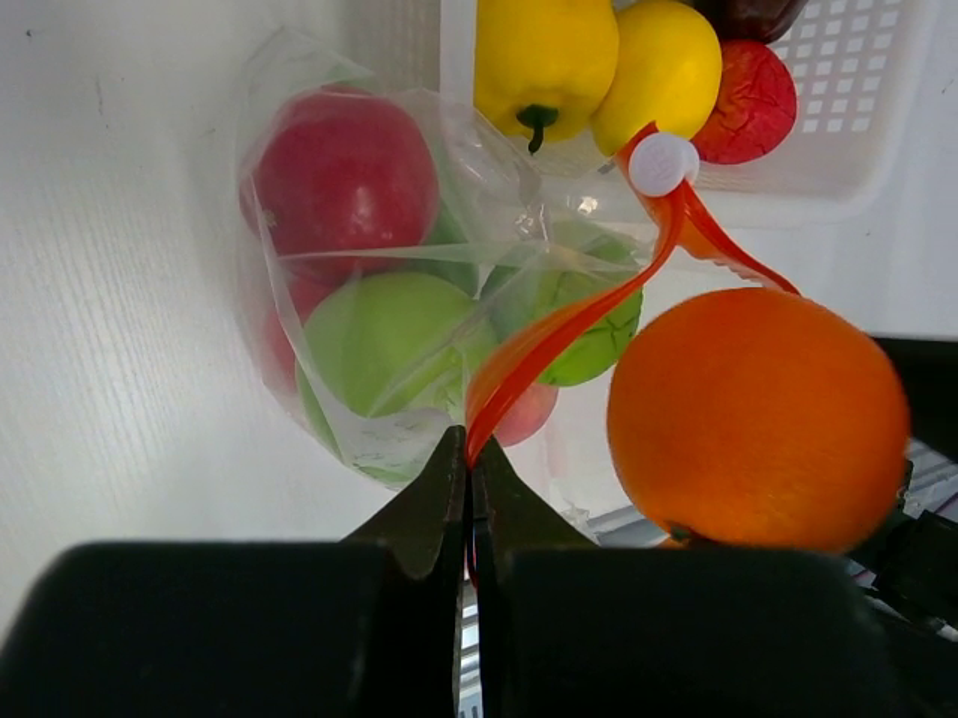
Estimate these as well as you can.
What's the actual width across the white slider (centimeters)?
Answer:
Somewhere near 1.7 centimeters.
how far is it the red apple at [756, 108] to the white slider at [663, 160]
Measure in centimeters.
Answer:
I get 20.7 centimeters.
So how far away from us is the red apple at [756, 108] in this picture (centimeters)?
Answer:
I'd estimate 30.8 centimeters.
